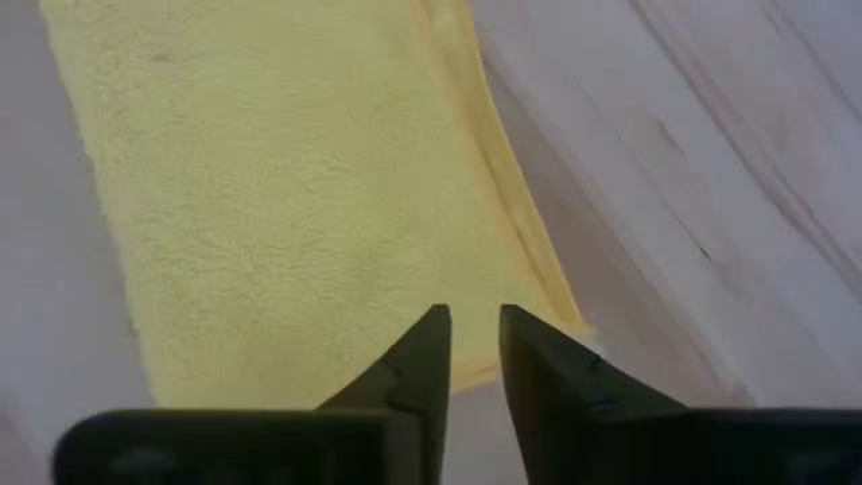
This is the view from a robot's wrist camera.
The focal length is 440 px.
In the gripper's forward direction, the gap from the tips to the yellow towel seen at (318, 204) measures 6.8 centimetres.
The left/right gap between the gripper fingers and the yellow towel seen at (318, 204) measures 5.5 centimetres left.
